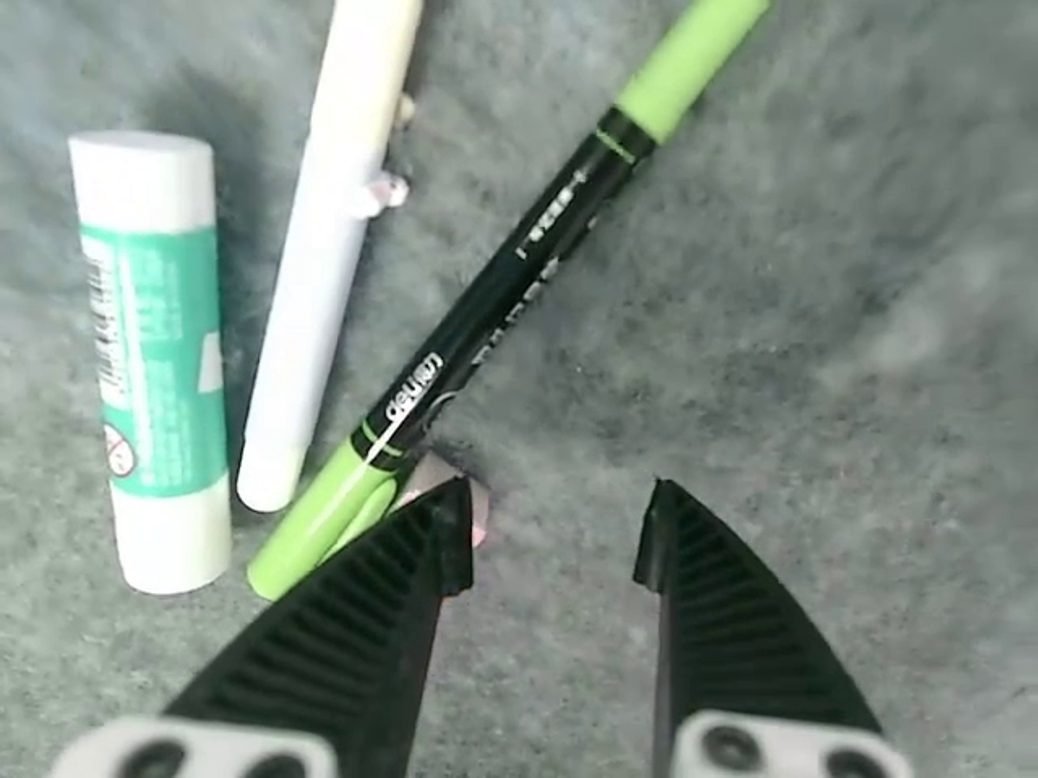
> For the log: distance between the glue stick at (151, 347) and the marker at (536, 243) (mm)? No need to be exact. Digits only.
68
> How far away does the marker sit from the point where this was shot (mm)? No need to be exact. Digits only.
126
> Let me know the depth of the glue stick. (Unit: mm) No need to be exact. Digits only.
125
